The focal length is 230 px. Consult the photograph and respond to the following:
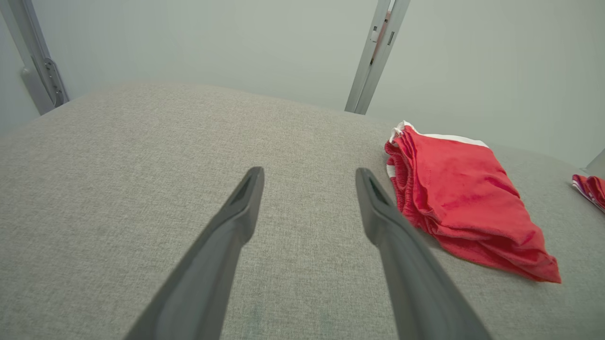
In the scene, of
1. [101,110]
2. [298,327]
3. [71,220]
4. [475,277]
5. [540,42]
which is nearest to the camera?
[298,327]

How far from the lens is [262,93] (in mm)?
756

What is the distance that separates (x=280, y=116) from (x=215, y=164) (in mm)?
152

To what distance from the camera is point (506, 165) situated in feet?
1.287

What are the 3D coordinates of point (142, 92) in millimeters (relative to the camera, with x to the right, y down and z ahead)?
(-261, -113, 372)

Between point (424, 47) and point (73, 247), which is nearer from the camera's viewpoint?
point (73, 247)

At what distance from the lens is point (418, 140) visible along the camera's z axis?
272 mm

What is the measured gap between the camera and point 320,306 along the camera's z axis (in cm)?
16.6

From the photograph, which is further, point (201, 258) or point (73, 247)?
point (73, 247)

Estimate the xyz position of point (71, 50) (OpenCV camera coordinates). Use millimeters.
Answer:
(-746, -357, 703)

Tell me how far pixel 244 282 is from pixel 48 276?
5.30 inches

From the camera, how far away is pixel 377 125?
0.424m

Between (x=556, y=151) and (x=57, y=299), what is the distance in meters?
1.333

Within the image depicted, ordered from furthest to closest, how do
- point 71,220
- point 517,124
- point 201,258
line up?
point 517,124
point 71,220
point 201,258

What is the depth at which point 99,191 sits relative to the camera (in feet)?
0.665

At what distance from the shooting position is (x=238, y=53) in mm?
688

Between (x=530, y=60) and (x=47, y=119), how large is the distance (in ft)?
3.646

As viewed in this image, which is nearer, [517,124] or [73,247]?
[73,247]

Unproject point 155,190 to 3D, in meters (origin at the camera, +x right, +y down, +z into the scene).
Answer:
(-0.137, 0.028, 0.213)

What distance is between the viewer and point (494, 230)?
197mm

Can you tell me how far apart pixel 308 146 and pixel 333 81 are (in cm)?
48.3

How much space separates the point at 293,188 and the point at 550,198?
40.6cm

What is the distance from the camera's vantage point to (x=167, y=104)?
0.344 m
